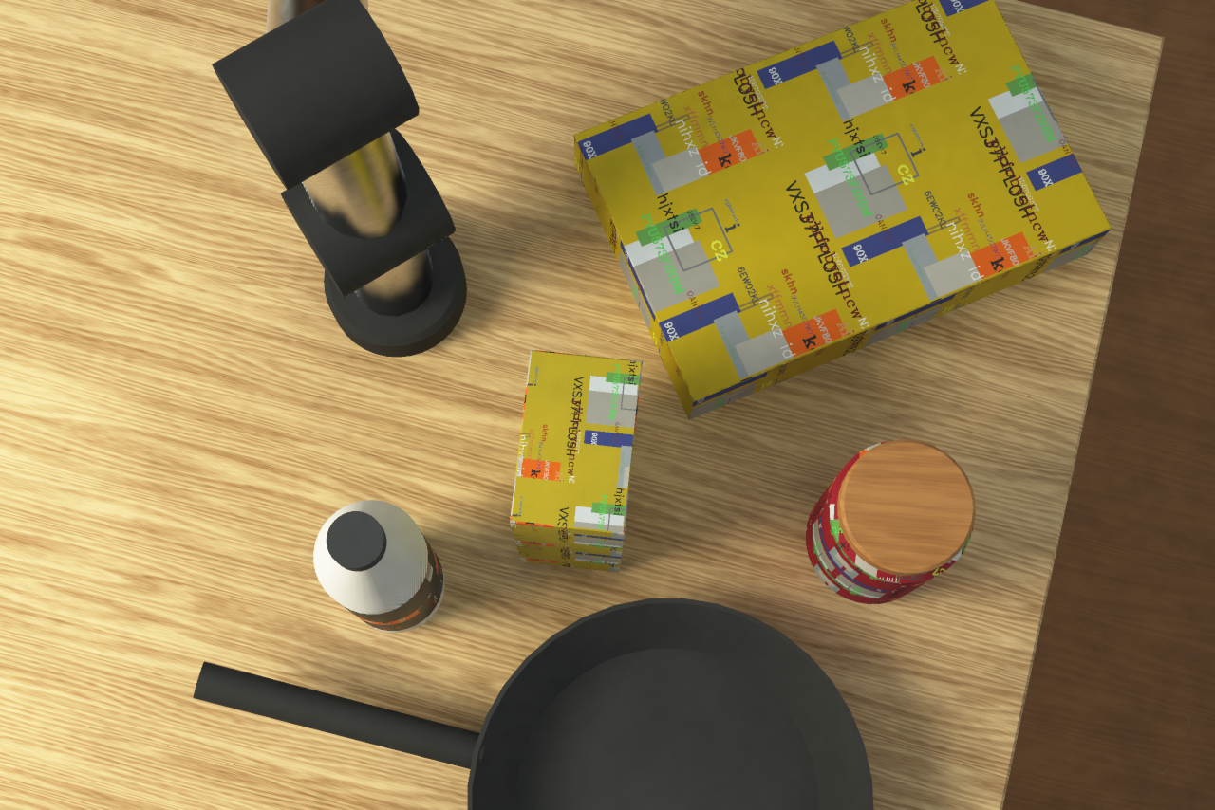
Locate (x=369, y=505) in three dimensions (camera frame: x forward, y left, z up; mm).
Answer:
(934, 131, -55)

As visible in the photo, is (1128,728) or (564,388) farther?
(1128,728)

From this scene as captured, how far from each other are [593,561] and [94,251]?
39.2cm

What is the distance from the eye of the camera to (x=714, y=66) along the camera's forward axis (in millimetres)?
1149

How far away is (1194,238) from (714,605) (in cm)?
106.3

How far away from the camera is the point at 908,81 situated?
108.9cm

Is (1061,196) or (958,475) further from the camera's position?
(1061,196)

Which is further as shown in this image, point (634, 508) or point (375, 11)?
point (375, 11)

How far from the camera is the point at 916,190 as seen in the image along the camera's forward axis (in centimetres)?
107.3

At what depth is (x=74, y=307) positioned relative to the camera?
1.107 meters

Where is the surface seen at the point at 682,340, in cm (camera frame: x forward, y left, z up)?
(104.9, -4.6, 4.0)

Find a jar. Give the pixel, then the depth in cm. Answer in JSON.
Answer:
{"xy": [890, 522], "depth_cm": 94.3}

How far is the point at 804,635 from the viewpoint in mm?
1064

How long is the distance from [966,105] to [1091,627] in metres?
0.845

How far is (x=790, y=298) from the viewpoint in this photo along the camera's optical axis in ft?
3.464

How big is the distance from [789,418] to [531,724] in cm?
25.5

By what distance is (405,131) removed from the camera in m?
1.137

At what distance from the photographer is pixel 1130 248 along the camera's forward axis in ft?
6.090
